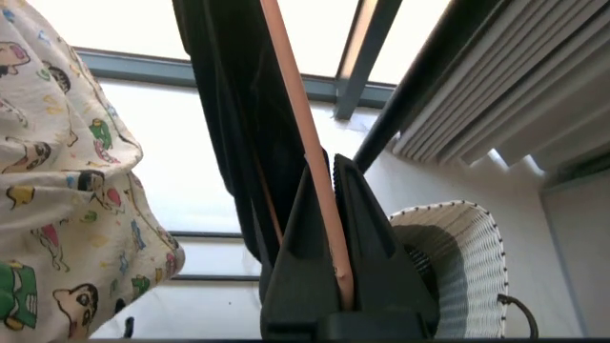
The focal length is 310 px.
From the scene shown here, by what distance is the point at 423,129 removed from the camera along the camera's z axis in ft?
4.465

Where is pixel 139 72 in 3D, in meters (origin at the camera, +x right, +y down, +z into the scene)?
(-0.695, -0.422, 1.293)

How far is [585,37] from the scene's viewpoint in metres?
0.910

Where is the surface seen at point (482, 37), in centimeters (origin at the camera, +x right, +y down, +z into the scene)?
(57.5, -43.1, 97.2)

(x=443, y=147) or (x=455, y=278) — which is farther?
(x=443, y=147)

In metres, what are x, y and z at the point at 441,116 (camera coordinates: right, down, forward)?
(0.581, -0.232, 1.283)

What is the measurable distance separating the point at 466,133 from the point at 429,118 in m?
0.195

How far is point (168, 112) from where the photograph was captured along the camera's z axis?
1.291 m

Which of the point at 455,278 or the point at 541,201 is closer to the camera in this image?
the point at 455,278

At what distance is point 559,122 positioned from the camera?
1.270m

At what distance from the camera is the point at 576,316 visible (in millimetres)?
1333

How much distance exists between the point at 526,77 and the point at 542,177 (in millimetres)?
698

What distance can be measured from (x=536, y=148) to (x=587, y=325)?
2.543ft

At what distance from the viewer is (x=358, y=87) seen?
1316 mm

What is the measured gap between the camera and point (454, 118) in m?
1.271

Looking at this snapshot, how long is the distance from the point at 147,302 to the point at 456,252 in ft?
3.641

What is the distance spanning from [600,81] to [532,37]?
1.205 feet

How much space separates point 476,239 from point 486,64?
0.599 m

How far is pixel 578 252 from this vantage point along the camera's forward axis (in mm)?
1342

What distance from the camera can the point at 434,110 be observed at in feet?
4.105
